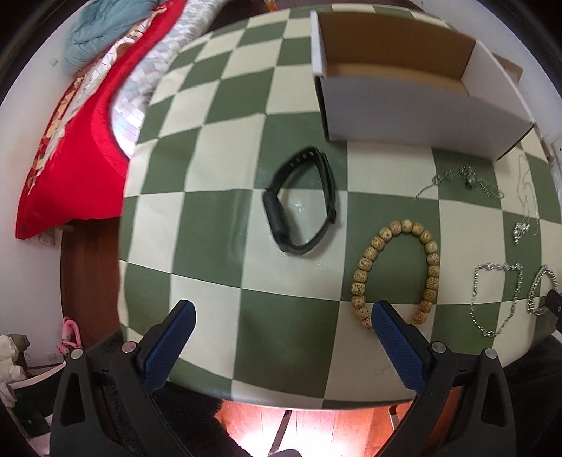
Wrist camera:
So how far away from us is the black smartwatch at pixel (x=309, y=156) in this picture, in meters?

Approximately 0.153 m.

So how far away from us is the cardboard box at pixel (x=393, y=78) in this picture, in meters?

Approximately 0.086 m.

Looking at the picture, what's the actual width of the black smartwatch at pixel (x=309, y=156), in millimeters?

Approximately 49 mm.

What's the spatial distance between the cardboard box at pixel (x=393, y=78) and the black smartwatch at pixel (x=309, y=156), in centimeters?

Approximately 8.5 cm.

